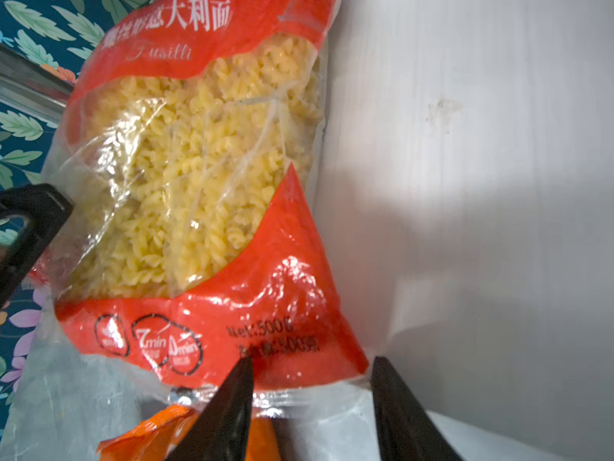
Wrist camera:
How deep is the red short-pasta bag @ (191, 279) relative to the fingertips, in the gripper's pointing direction?
0.025 m
For alignment with the red short-pasta bag @ (191, 279), would you move the gripper left or right?
Left
